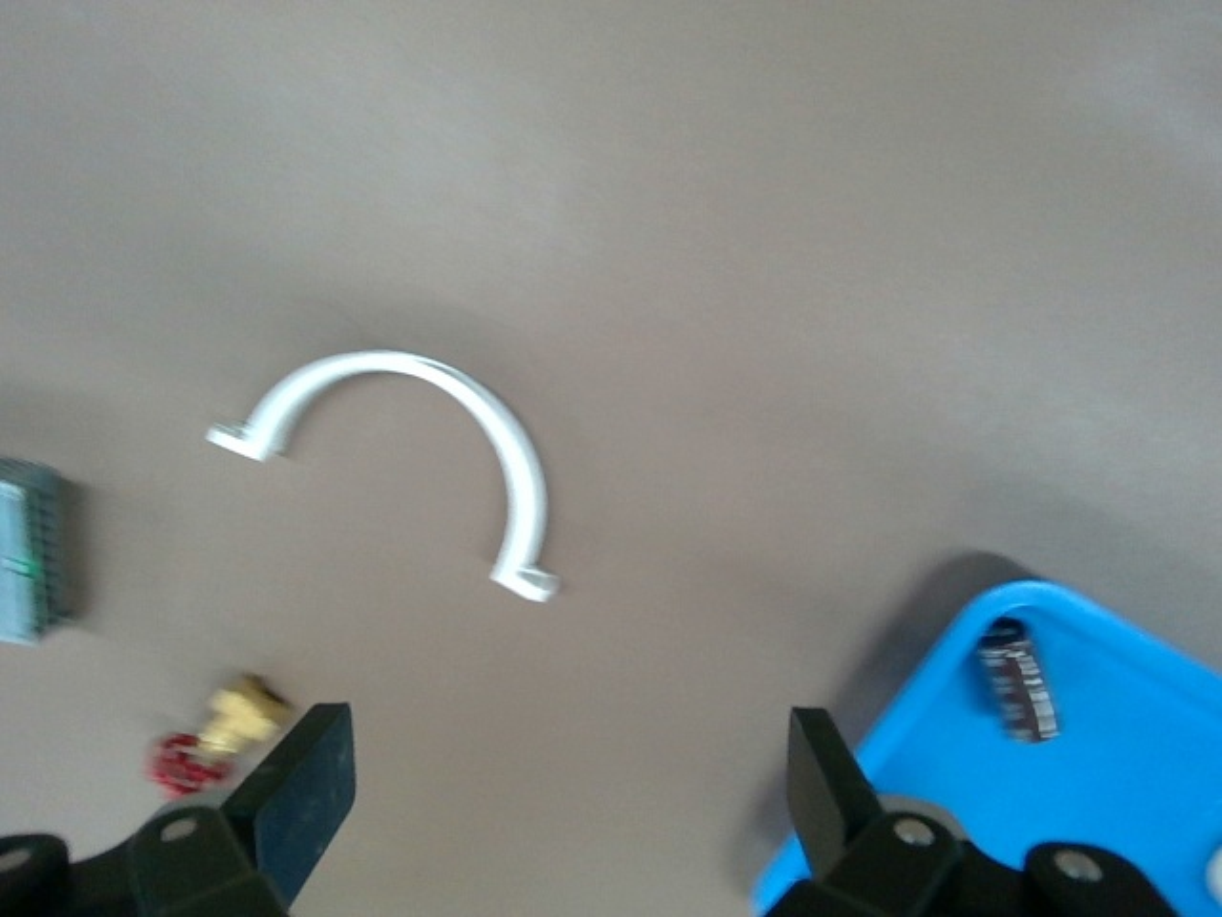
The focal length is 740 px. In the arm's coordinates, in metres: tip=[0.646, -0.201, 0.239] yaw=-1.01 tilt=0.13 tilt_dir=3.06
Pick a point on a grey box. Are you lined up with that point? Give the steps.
Grey box: pixel (37, 556)
Going straight down, the gripper lands at: (634, 492)
Offset right in the picture ≈ -0.344 m
Offset up in the picture ≈ -0.032 m
Picture right, in the arm's axes = (cos(yaw), sin(yaw)) = (cos(-1.01), sin(-1.01)) = (0.532, -0.847)
Picture up, in the arm's axes = (-sin(yaw), cos(yaw)) = (0.847, 0.532)
Move = offset right × picture right + offset up × picture up = -0.344 × (0.532, -0.847) + (-0.032) × (0.847, 0.532) = (-0.210, 0.274) m
Target = tip + move = (0.646, -0.201) + (-0.210, 0.274) = (0.436, 0.073) m
Length of the move = √((-0.210)² + 0.274²) = 0.345 m
Lined up (within 0.02 m)? 0.345 ≥ 0.02, so no
